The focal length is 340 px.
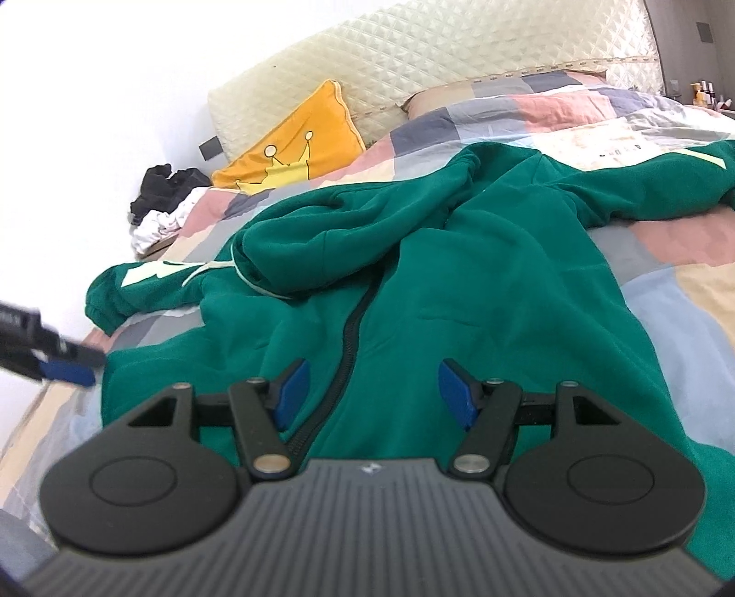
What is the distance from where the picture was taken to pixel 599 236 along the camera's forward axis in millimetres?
309

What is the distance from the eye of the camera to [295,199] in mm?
528

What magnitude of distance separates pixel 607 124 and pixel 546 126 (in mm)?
153

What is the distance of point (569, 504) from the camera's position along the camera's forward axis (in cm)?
4.1

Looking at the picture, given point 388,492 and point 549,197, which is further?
point 549,197

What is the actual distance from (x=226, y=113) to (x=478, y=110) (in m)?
1.007

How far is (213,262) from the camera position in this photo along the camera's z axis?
47.7 centimetres

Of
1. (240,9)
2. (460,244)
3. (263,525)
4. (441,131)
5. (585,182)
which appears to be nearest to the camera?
(263,525)

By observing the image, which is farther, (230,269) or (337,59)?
(337,59)

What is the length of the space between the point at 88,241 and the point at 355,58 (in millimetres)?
1258

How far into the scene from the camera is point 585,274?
21.7cm

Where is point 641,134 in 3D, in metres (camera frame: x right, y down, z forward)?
(0.556, -0.310, 0.495)

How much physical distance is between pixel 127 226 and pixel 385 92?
48.02 inches

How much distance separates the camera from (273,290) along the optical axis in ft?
1.177

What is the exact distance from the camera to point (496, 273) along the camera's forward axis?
0.741 feet

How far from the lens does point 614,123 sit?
562mm

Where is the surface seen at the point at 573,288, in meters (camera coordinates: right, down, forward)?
(0.141, 0.003, 0.212)

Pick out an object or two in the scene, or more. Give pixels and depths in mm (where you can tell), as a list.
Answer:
- green hoodie [459,294]
- hood [330,239]: 321 mm
- patchwork bed [689,294]
- zip [350,340]
